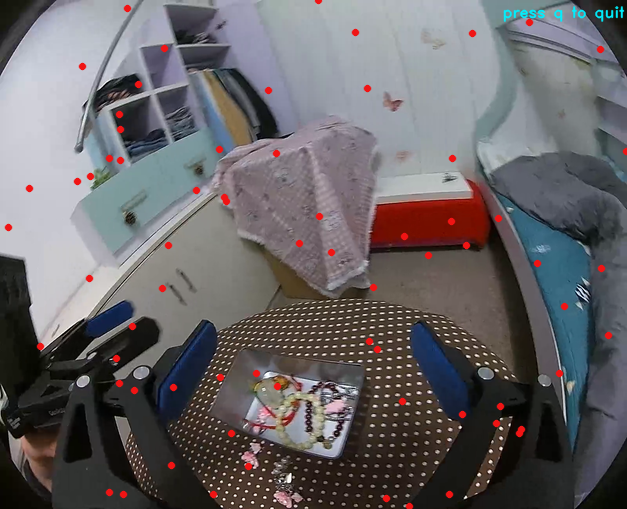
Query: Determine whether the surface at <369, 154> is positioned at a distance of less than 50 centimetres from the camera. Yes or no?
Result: No.
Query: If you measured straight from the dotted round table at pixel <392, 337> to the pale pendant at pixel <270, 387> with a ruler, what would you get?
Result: 16.5 centimetres.
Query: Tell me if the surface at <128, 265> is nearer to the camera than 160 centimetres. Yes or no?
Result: Yes.
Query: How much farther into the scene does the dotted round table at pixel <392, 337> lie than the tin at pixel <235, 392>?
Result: 4.9 centimetres.
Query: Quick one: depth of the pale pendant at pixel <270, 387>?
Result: 26.4 centimetres.
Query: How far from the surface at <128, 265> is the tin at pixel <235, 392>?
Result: 69.7 centimetres.
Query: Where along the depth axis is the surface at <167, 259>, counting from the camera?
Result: 77.1 centimetres.
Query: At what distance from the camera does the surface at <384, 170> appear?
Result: 147.5 centimetres.
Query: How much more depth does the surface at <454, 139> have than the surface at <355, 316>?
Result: 83.8 centimetres.
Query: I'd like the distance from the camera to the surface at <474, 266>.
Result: 115.9 centimetres.
